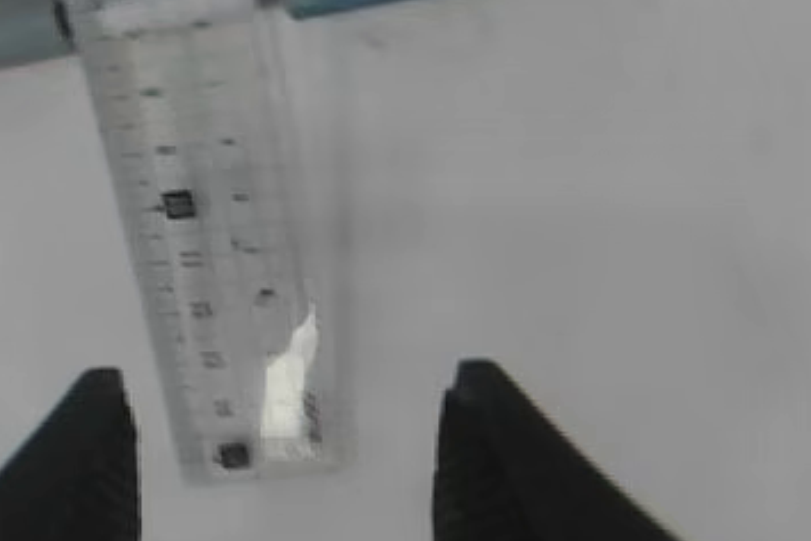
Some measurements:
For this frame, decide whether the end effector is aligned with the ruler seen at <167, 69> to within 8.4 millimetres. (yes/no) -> no
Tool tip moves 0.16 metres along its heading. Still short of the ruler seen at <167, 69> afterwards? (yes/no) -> no
